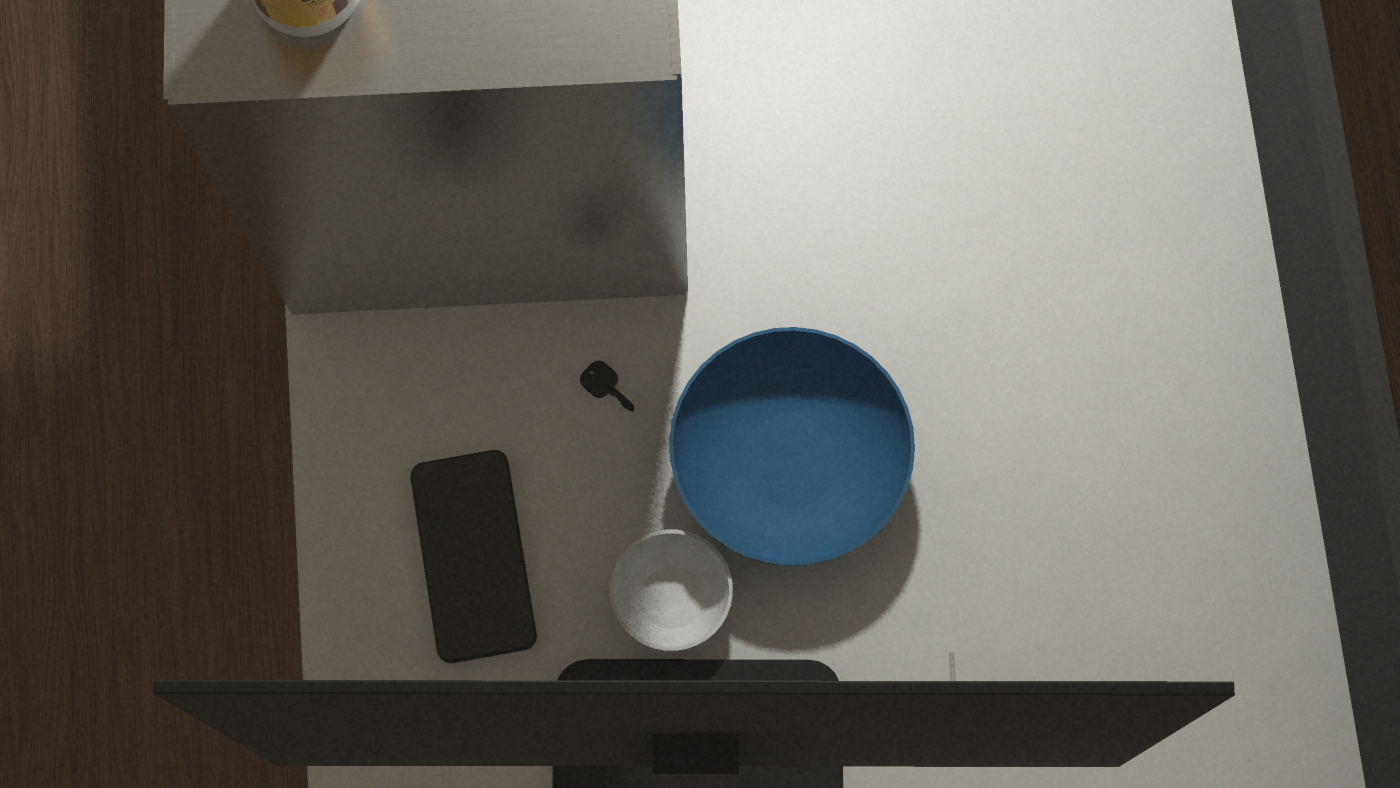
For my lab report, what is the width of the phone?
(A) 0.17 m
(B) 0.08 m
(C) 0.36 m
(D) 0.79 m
(B) 0.08 m
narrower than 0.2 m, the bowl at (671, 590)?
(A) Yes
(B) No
(A) Yes
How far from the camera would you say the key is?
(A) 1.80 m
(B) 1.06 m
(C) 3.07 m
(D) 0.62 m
(A) 1.80 m
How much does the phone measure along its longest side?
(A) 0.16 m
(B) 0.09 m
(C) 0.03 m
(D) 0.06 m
(A) 0.16 m
